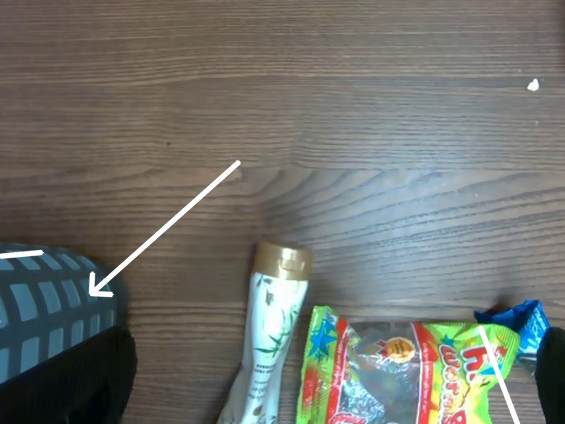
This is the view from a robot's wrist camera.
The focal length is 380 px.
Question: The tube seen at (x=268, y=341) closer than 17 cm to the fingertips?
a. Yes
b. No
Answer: b

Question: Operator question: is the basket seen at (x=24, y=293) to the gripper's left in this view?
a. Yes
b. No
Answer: a

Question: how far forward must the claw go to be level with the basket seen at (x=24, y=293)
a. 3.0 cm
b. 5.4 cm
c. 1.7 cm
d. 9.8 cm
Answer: d

